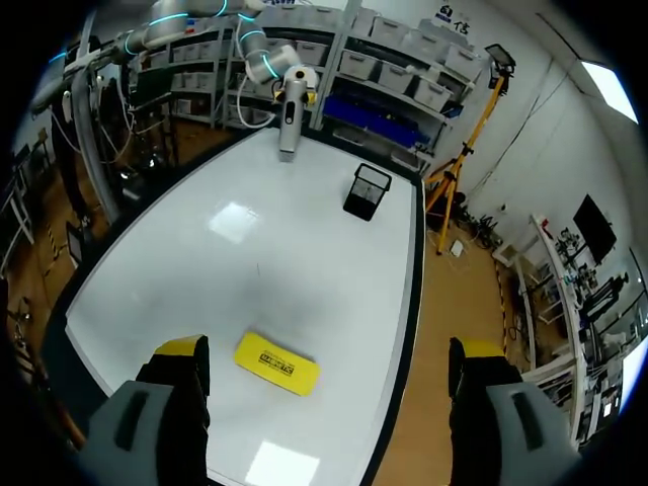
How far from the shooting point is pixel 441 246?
1.71m

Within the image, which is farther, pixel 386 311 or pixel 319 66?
pixel 319 66

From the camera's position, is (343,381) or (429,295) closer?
(343,381)

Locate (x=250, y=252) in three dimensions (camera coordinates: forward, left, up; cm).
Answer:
(35.9, 13.9, -0.9)

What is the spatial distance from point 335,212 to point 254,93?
211.8cm

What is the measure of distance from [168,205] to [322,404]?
19.06 inches

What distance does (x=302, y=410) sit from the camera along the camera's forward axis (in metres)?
0.22

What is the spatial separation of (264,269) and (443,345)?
4.533 feet

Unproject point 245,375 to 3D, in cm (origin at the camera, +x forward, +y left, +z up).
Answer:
(23.6, 11.4, -17.3)

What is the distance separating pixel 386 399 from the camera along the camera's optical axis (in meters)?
0.26

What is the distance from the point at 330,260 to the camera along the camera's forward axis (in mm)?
393

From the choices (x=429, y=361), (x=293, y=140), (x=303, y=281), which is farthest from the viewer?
(x=429, y=361)

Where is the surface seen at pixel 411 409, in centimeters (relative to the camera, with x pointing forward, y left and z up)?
(89.1, -46.8, -92.2)

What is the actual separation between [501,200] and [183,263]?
9.957 ft

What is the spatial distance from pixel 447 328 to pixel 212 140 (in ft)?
9.66

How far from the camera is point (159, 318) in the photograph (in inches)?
9.37

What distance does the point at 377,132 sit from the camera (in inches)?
65.00

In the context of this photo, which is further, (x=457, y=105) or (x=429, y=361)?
(x=457, y=105)

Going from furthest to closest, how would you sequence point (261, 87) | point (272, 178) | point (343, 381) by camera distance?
point (261, 87) → point (272, 178) → point (343, 381)

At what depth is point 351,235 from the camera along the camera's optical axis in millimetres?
448

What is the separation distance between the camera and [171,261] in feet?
0.98

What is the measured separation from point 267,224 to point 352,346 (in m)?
0.28

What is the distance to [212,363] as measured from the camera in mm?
230
